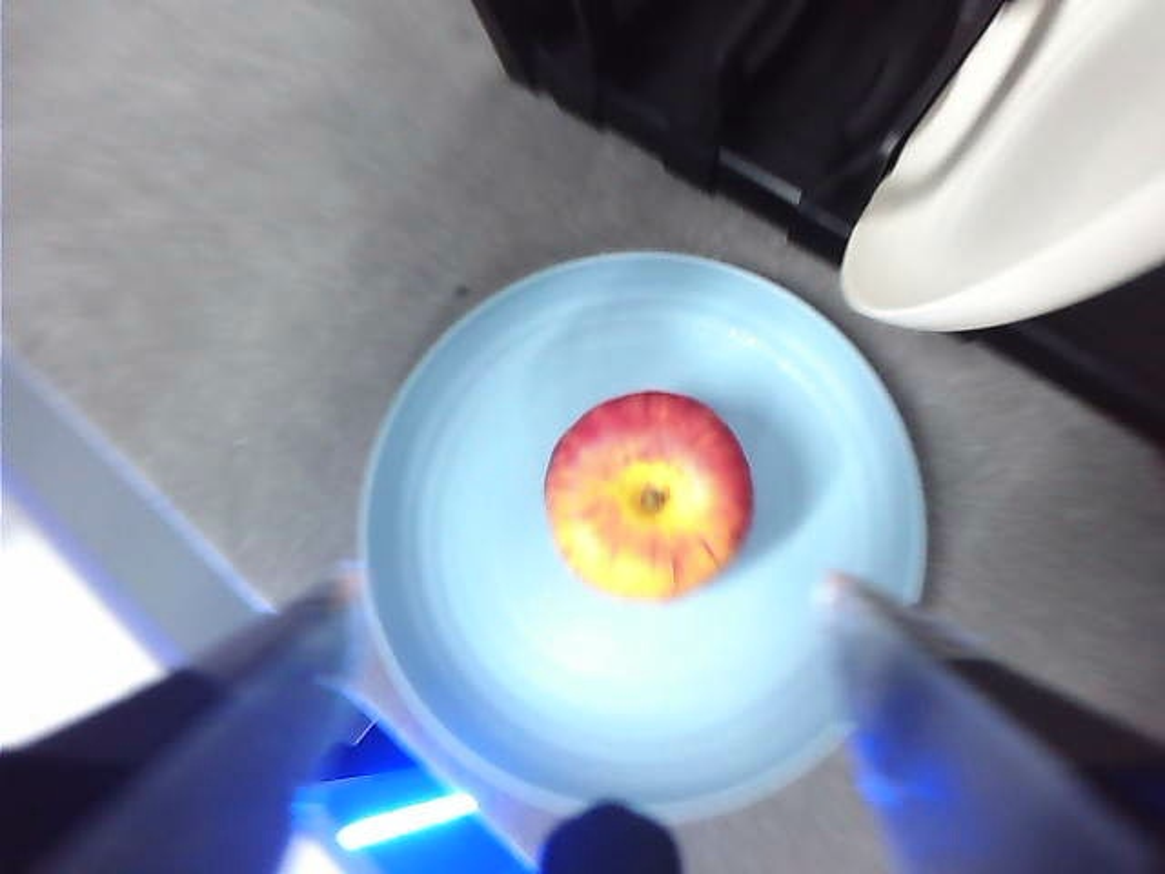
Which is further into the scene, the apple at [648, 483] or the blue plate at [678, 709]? the blue plate
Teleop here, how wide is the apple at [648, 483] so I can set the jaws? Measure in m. roughly 0.064 metres
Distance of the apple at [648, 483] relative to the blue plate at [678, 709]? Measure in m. roughly 0.096 metres
